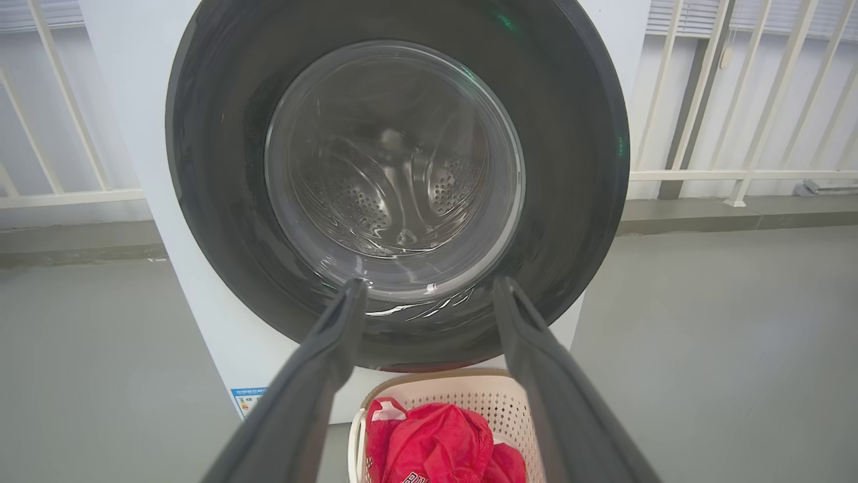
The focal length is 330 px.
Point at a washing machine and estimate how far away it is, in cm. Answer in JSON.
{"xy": [377, 139], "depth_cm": 40.6}
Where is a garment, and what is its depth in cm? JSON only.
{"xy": [430, 445], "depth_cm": 43.6}
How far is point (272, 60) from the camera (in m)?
0.310
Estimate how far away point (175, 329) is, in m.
0.851
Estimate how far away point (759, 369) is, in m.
0.693
